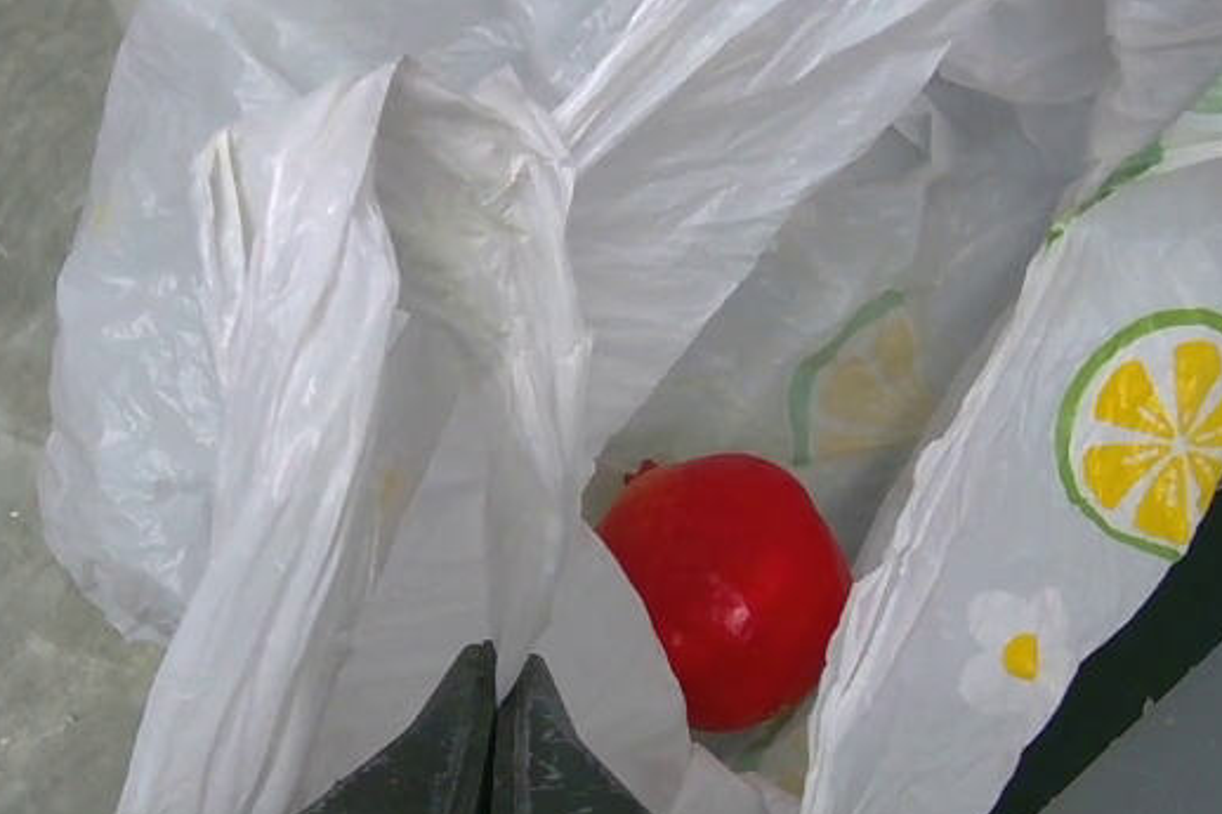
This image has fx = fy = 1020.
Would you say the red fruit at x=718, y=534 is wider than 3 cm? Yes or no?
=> Yes.
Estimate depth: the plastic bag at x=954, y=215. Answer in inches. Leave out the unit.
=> 12.4
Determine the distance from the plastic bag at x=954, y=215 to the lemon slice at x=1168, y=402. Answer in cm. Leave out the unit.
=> 9.4
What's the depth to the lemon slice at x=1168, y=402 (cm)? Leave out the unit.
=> 25.5
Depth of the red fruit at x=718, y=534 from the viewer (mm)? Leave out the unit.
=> 259
